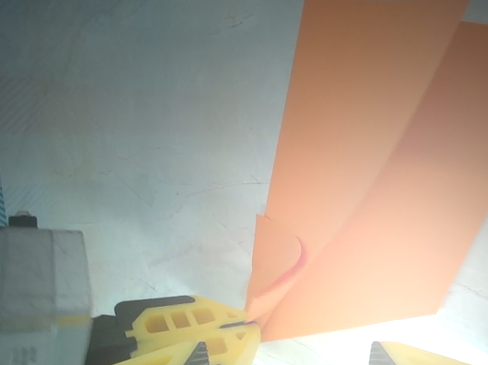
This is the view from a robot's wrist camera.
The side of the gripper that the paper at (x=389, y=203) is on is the right.
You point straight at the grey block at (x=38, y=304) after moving 6.9 centimetres to the left and 0.8 centimetres up.
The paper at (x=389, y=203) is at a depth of 14.4 centimetres.
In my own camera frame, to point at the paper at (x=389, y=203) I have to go up.
